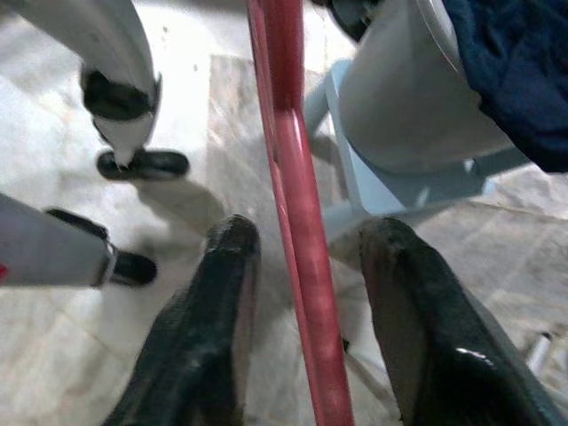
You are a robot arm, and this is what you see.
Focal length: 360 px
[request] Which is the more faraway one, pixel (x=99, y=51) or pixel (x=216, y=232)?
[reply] pixel (x=99, y=51)
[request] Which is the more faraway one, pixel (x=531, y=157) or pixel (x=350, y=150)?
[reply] pixel (x=350, y=150)
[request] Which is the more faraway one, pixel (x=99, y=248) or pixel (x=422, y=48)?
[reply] pixel (x=99, y=248)
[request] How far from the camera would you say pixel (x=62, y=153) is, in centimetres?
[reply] 74.4
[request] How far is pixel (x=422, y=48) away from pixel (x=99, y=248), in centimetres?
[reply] 42.3
